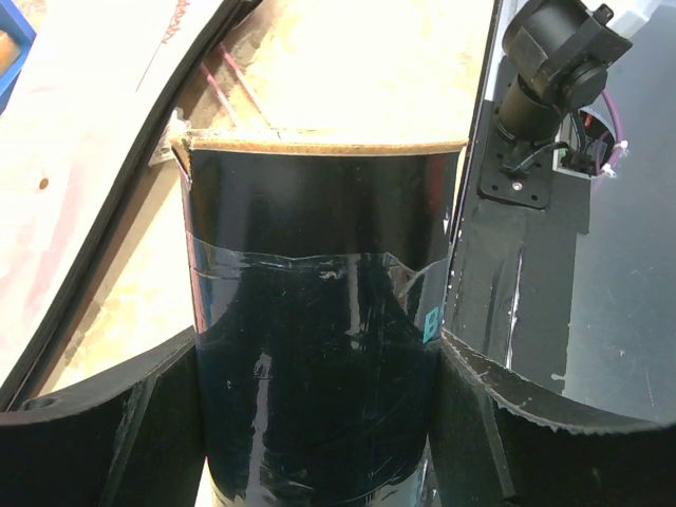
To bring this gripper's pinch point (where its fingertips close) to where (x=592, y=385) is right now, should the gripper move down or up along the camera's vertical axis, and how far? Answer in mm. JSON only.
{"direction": "down", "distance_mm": 84}

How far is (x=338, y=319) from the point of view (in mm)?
85

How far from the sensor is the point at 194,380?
0.086 m

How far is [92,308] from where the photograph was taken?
1.194 feet

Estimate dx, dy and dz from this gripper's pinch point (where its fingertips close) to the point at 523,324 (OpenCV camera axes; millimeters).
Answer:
(167, 36, 216)

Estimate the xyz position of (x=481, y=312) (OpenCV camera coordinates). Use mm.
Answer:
(123, 50, 370)

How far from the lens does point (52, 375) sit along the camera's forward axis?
34.1 centimetres

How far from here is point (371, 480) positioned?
0.100 m

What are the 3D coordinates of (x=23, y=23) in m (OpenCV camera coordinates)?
(-0.349, -0.253, 0.444)

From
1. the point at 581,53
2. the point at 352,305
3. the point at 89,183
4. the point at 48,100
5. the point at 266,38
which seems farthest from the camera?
the point at 266,38

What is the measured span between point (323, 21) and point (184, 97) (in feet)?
0.656

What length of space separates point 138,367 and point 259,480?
3.9 centimetres

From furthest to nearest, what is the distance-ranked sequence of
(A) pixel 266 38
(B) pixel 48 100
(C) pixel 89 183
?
(A) pixel 266 38, (B) pixel 48 100, (C) pixel 89 183

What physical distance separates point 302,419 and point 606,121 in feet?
1.656

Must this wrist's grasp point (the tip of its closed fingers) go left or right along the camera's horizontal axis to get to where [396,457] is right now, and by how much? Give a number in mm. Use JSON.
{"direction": "right", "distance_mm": 21}

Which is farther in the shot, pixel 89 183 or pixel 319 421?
pixel 89 183

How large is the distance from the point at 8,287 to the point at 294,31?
0.408 meters

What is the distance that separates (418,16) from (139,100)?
0.357m

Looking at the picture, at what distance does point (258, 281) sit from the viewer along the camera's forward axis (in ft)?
0.273

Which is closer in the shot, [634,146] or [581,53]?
[581,53]

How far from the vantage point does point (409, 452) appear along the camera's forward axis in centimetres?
8.7

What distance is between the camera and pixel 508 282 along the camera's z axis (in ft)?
1.248

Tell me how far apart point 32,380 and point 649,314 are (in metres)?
0.524

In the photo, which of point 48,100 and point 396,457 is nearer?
point 396,457

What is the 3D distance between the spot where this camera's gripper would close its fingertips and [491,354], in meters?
0.254

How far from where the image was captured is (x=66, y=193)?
366mm

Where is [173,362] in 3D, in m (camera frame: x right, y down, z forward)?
(-0.040, 0.025, 0.095)
